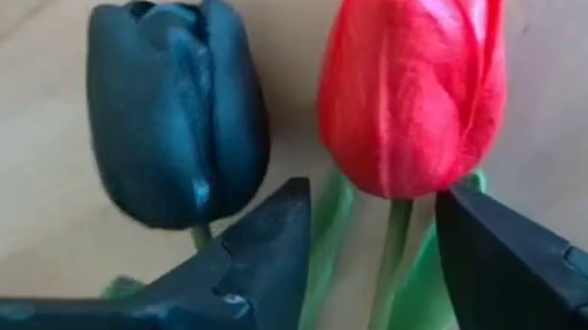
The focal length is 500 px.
To place the red tulip located at column 412, row 89 at the near-black tulip located at column 175, row 98, which direction across the image would it travel, left or right?
left
Does the near-black tulip located at column 175, row 98 have a width smaller than 0.02 metres?
no
